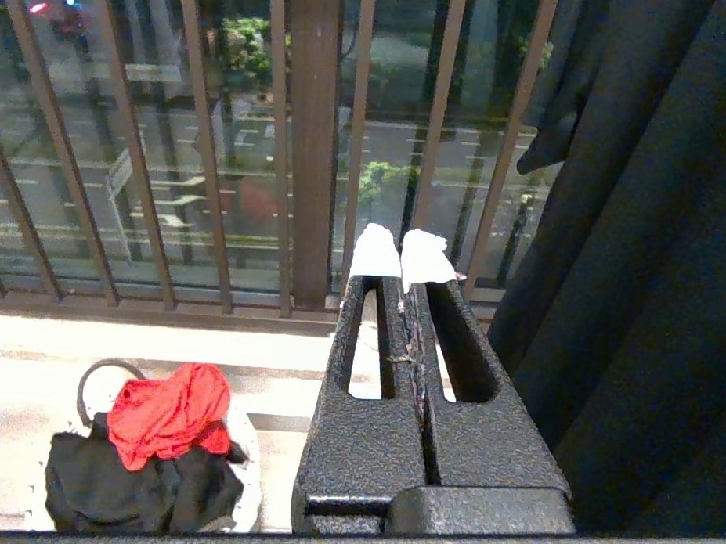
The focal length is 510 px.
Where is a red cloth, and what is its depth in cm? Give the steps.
Position in the image: (166, 413)
Edges: (108, 426), (228, 404)
Span in the image = √((228 − 108)² + (426 − 404)²) = 122 px
Real span ≈ 20.5 cm
Depth = focal length × real span ÷ span in the image = 510 × 20.5 ÷ 122 = 85.7 cm
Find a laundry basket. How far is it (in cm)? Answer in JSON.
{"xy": [96, 398], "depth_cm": 95.8}
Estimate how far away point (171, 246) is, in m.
1.10
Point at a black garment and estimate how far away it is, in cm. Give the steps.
Position in the image: (162, 499)
Edges: (45, 473), (236, 476)
Span in the image = √((236 − 45)² + (476 − 473)²) = 191 px
Real span ≈ 31.5 cm
Depth = focal length × real span ÷ span in the image = 510 × 31.5 ÷ 191 = 84.1 cm
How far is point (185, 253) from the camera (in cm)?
110.9
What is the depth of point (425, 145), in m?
0.89
